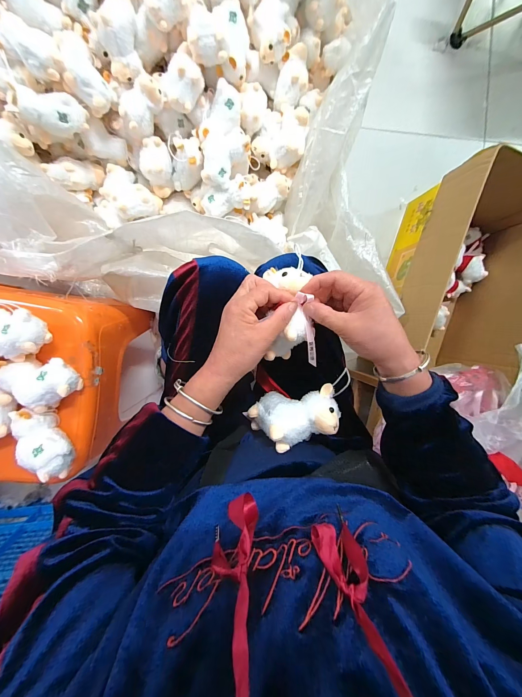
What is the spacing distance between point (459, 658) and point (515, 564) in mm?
115

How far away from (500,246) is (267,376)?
85.6 cm

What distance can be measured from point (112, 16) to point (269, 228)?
458 millimetres

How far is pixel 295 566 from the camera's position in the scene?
22.2cm

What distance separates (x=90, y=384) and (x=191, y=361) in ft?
0.751

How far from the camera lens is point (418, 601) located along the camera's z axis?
0.661 feet

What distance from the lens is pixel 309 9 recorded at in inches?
23.80

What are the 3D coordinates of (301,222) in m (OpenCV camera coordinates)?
(0.097, -0.304, 0.655)

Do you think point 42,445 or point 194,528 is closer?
point 194,528

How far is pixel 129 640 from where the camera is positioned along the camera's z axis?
0.186 metres

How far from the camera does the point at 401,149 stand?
2.724ft

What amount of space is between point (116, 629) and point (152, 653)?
36mm

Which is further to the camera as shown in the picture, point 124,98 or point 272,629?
point 124,98

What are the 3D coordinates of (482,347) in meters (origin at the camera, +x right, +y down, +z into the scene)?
(0.647, -0.003, 0.795)

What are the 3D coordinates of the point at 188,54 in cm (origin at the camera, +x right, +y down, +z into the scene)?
(-14.4, -58.5, 54.2)

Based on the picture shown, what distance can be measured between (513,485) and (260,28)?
1.072 m

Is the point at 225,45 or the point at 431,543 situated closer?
the point at 431,543

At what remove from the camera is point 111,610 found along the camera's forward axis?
0.682ft

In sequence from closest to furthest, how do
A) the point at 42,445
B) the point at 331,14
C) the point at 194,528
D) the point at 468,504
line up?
the point at 194,528 → the point at 468,504 → the point at 42,445 → the point at 331,14

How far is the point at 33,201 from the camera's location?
1.526ft

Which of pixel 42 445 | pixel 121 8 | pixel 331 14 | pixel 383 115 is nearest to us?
pixel 42 445

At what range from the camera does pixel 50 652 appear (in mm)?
185

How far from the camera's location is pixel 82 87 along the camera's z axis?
527mm
